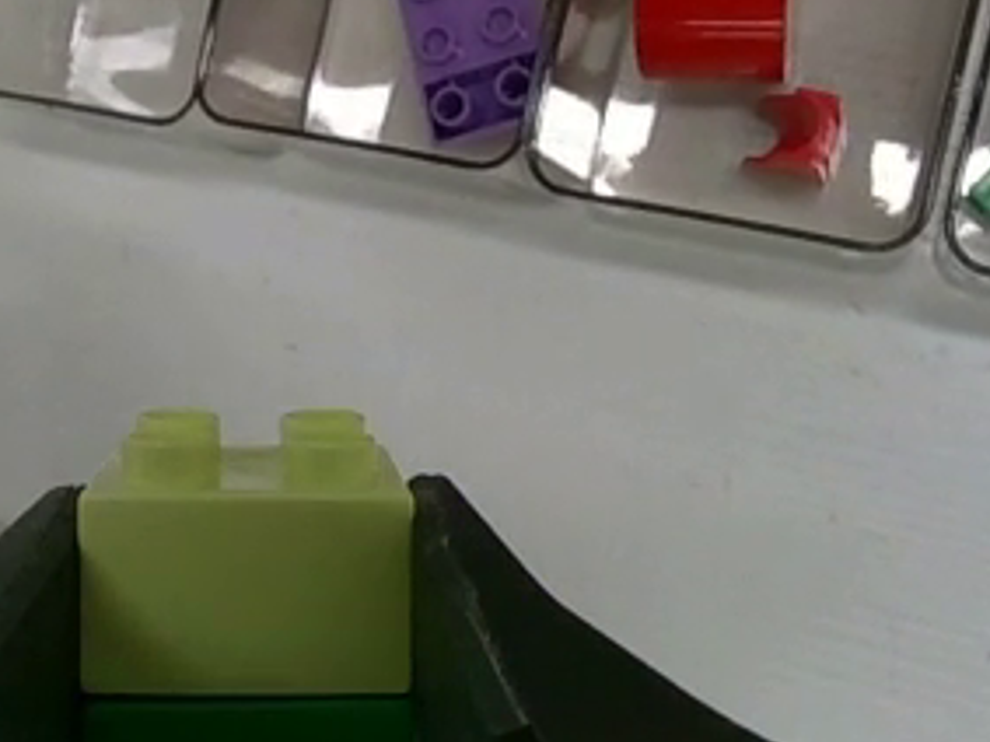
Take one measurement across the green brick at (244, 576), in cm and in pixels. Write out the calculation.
True size ≈ 2.5 cm
Edges: (244, 449), (244, 694)
Apparent size = 694 − 449 = 245 px
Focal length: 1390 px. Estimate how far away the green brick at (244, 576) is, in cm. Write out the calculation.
Distance = focal length × true size / apparent size = 1390 × 2.5 / 245 = 14.2 cm
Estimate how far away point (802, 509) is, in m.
0.32
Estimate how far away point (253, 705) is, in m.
0.13
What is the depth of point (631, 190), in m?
0.34
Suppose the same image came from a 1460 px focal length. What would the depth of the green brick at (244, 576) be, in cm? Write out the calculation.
Distance = focal length × true size / apparent size = 1460 × 2.5 / 245 = 14.9 cm
